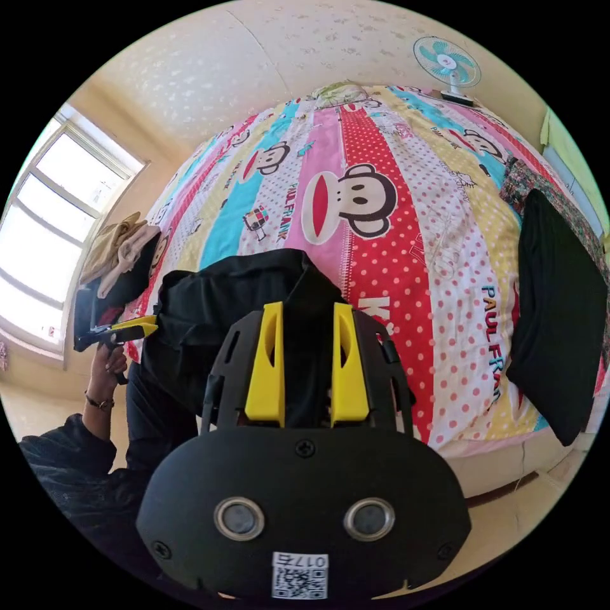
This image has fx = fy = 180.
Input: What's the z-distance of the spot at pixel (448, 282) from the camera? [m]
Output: 0.18 m
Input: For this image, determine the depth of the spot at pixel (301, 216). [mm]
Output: 288 mm
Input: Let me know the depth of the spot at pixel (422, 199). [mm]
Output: 217 mm
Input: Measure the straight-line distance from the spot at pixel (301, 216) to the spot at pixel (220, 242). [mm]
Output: 189 mm
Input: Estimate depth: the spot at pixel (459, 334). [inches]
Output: 6 in
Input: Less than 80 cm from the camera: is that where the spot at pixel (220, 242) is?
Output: yes
